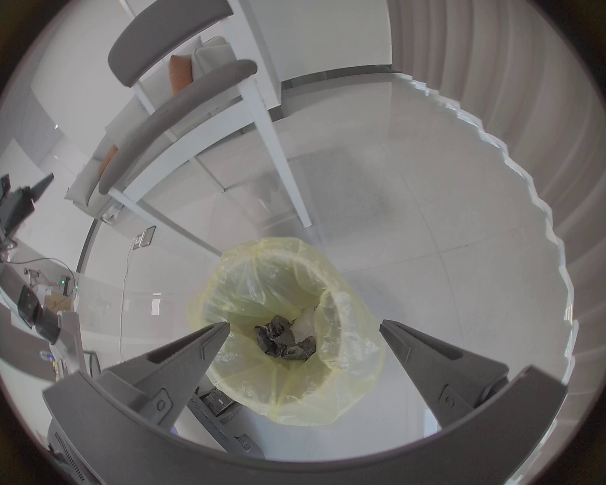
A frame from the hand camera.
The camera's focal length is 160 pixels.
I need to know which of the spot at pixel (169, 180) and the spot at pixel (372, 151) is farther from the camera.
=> spot at pixel (169, 180)
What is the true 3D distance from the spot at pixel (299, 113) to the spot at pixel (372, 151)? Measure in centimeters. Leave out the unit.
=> 64.1
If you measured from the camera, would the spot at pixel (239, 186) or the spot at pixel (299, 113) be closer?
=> spot at pixel (239, 186)
